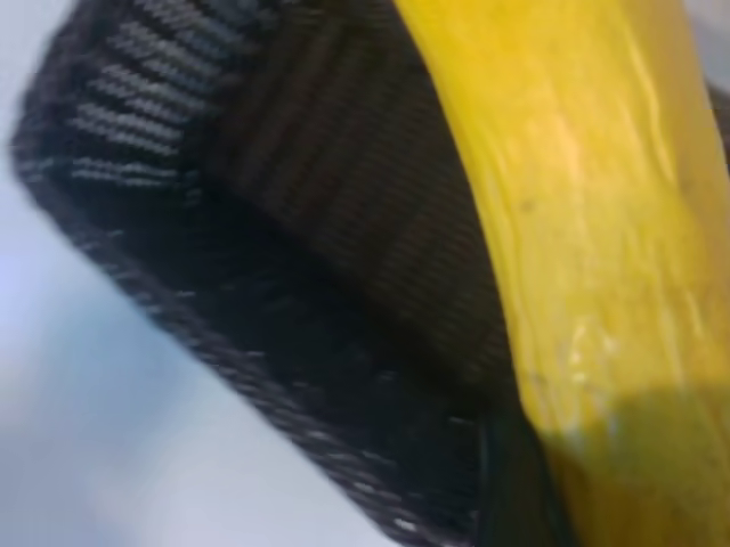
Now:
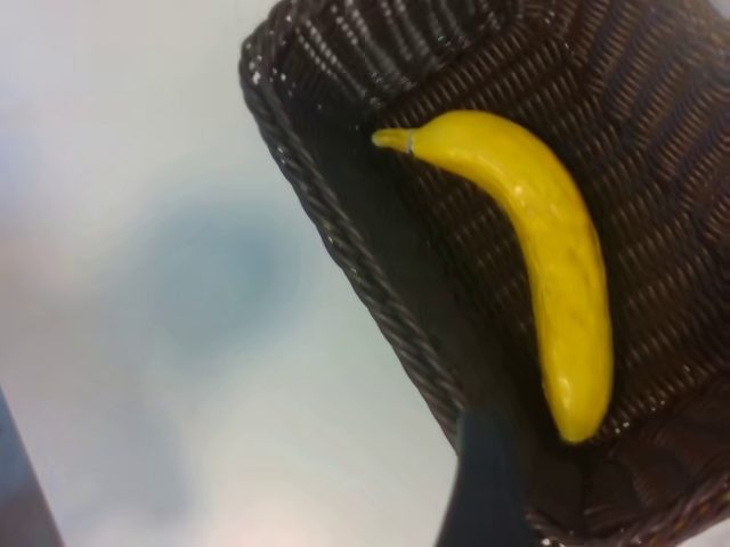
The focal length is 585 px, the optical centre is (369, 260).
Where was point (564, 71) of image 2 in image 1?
[365, 36]
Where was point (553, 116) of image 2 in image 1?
[372, 86]
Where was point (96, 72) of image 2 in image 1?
out of view
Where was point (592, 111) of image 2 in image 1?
[406, 65]
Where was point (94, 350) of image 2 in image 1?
out of view
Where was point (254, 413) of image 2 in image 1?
[186, 493]
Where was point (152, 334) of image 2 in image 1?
[72, 446]
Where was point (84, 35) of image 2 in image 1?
out of view
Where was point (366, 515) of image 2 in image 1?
out of view
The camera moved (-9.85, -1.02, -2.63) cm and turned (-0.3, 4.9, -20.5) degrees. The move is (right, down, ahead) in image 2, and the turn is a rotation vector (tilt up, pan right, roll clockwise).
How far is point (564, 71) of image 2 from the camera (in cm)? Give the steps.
Same point in image 1: (365, 36)
Lens distortion: small
With the camera's turn undone = (365, 36) rotated by (0.3, -4.9, 20.5) degrees = (395, 37)
Parallax in x = 395 - 564 = -169 px
Pixels from centre = 395 - 369 = 26 px
Depth = (focal length · move right - pixels from centre · move ahead) / parallax = (585 · (-9.85) - 26 · (-2.63)) / (-169) = (-5762.25 - (-68.38)) / (-169) = -5693.87 / (-169) = 33.7 cm
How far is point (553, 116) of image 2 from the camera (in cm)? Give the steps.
Same point in image 1: (372, 86)
Lens distortion: small
With the camera's turn undone = (372, 86) rotated by (0.3, -4.9, 20.5) degrees = (384, 86)
Parallax in x = 384 - 553 = -169 px
Pixels from centre = 384 - 369 = 15 px
Depth = (focal length · move right - pixels from centre · move ahead) / parallax = (585 · (-9.85) - 15 · (-2.63)) / (-169) = (-5762.25 - (-39.45)) / (-169) = -5722.8 / (-169) = 33.9 cm
